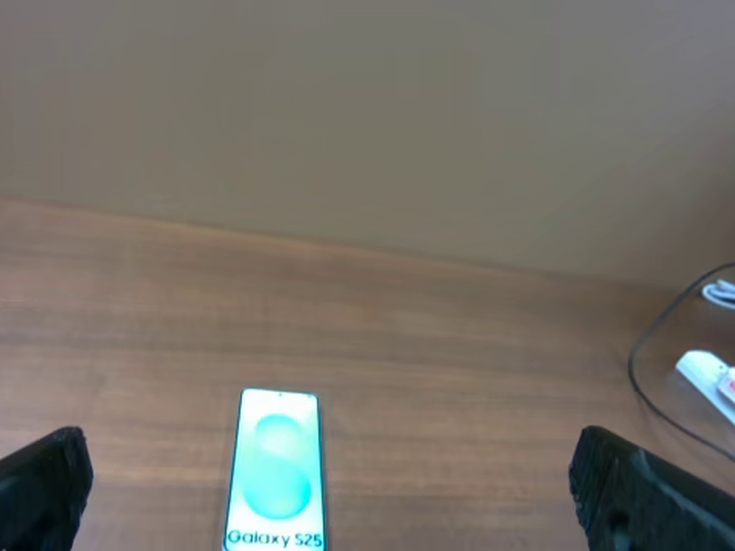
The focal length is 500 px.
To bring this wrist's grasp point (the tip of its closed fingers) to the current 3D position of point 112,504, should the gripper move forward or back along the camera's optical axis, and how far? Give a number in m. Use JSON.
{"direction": "forward", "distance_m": 0.227}

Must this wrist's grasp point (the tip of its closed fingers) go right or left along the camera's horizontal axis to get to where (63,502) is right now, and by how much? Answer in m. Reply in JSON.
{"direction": "left", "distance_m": 0.046}

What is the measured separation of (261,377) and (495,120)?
435mm

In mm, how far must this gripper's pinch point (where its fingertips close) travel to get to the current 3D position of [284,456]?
312

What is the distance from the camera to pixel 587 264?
0.802m

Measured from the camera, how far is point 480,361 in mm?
559

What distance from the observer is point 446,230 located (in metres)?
0.722

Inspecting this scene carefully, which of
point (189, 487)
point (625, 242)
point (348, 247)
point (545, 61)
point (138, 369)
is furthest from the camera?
point (625, 242)

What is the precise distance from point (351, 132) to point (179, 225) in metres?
0.252

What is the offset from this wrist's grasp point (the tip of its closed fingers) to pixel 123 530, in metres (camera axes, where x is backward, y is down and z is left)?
(-0.215, 0.132, 0.152)

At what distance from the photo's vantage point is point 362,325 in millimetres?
560

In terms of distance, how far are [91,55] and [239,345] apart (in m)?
0.358

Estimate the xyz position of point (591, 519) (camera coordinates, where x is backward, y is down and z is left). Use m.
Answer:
(-0.092, 0.044, -0.040)

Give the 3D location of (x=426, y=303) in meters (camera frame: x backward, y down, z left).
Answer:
(-0.630, 0.036, -0.073)

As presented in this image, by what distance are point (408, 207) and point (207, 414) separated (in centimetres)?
40.2

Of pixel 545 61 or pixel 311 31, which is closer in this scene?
pixel 311 31

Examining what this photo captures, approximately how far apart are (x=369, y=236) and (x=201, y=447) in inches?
15.84

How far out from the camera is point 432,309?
62.4 centimetres

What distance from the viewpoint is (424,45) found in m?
0.577

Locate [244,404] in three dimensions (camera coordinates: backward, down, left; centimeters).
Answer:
(-41.4, 11.0, 10.5)

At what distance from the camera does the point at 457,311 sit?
2.082 feet

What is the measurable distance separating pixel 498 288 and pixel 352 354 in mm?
287

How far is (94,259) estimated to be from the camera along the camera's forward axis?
0.531 m

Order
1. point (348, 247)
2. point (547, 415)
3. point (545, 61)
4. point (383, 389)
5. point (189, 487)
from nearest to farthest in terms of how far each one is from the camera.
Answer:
point (189, 487) → point (383, 389) → point (547, 415) → point (545, 61) → point (348, 247)

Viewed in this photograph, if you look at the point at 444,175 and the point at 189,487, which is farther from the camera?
the point at 444,175

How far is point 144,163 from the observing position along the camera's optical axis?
594 mm
